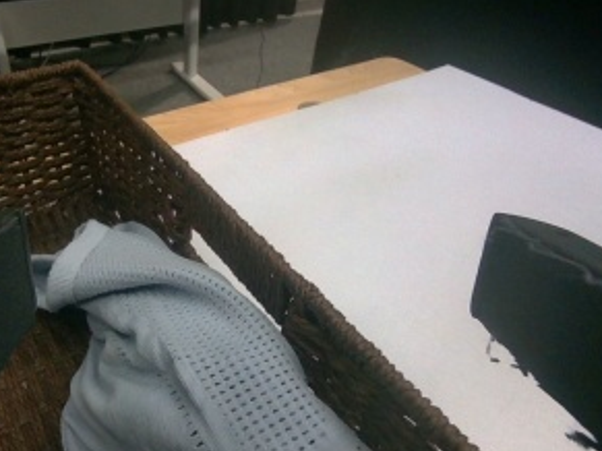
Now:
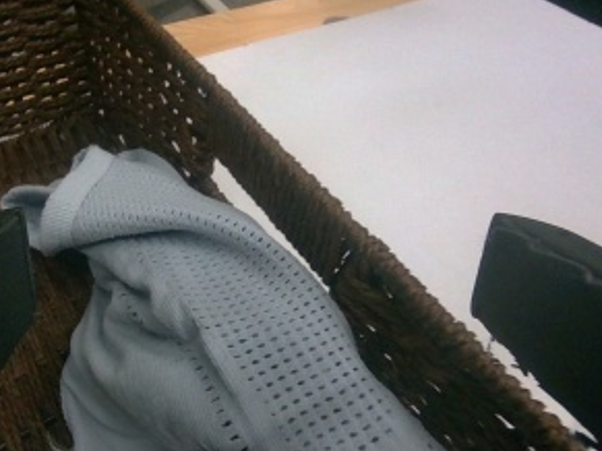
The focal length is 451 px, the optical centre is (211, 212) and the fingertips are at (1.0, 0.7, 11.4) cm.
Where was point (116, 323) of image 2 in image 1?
[109, 364]
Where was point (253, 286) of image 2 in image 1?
[218, 326]
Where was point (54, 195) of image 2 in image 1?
[58, 260]
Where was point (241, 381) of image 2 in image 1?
[205, 399]
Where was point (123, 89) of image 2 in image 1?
[117, 173]
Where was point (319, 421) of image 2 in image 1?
[267, 428]
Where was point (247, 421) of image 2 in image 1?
[209, 430]
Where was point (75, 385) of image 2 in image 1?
[73, 421]
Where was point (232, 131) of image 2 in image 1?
[201, 204]
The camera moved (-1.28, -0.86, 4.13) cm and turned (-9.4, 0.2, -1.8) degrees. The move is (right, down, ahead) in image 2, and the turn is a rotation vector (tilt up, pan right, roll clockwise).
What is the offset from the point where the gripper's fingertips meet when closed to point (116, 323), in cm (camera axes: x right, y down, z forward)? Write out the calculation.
Match in image 1: (109, 364)
Lens distortion: small
With the camera's turn undone = (109, 364) rotated by (9.4, -0.2, 1.8) degrees = (108, 282)
Shift in y = 282 - 323 = -41 px
Pixels from centre = 282 - 212 = 70 px
Depth = (focal length * move down - pixels from centre * move ahead) / shift = (451 * (-0.86) - 70 * 4.13) / (-41) = (-387.86 - 289.1) / (-41) = -676.96 / (-41) = 16.5 cm
Right of the camera = (x - centre x) * depth / focal length = (116 - 211) * 16.5 / 451 = -3.5 cm
Down from the camera = (y - centre y) * depth / focal length = (323 - 212) * 16.5 / 451 = 4.1 cm
Offset = (right, down, depth) - fingertips = (-3.5, 4.1, 16.5) - (1.0, 0.7, 11.4) = (-4.5, 3.4, 5.1) cm
If I closed now, would that point be between the fingertips? no
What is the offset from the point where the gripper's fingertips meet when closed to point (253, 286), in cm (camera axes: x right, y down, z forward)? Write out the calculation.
Match in image 1: (218, 326)
Lens distortion: small
With the camera's turn undone = (218, 326) rotated by (9.4, -0.2, 1.8) degrees = (214, 250)
Shift in x = 214 - 253 = -39 px
Pixels from centre = 214 - 211 = 3 px
Depth = (focal length * move right - pixels from centre * move ahead) / shift = (451 * (-1.28) - 3 * 4.13) / (-39) = (-577.28 - 12.39) / (-39) = -589.67 / (-39) = 15.1 cm
Right of the camera = (x - centre x) * depth / focal length = (253 - 211) * 15.1 / 451 = 1.4 cm
Down from the camera = (y - centre y) * depth / focal length = (286 - 212) * 15.1 / 451 = 2.5 cm
Offset = (right, down, depth) - fingertips = (1.4, 2.5, 15.1) - (1.0, 0.7, 11.4) = (0.4, 1.8, 3.7) cm
If I closed now, would that point be between the fingertips? no
